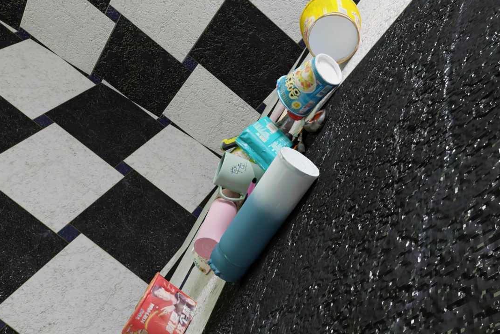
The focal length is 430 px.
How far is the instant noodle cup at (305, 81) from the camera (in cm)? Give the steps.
Edge pixels: (283, 105), (332, 57)
Real span across the view ≈ 13.9 cm
Span in the image = √((332 − 283)² + (105 − 57)²) = 69 px
Distance = focal length × real span ÷ span in the image = 430 × 13.9 ÷ 69 = 86.6 cm
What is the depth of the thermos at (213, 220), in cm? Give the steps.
Edge pixels: (234, 192), (196, 253)
Real span across the view ≈ 16.9 cm
Span in the image = √((234 − 196)² + (253 − 192)²) = 72 px
Distance = focal length × real span ÷ span in the image = 430 × 16.9 ÷ 72 = 100.9 cm
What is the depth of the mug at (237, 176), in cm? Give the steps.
Edge pixels: (244, 158), (226, 200)
Real span across the view ≈ 10.9 cm
Span in the image = √((244 − 226)² + (200 − 158)²) = 46 px
Distance = focal length × real span ÷ span in the image = 430 × 10.9 ÷ 46 = 101.9 cm
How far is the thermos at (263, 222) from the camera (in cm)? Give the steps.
Edge pixels: (304, 155), (218, 276)
Real span across the view ≈ 21.4 cm
Span in the image = √((304 − 218)² + (276 − 155)²) = 148 px
Distance = focal length × real span ÷ span in the image = 430 × 21.4 ÷ 148 = 62.2 cm
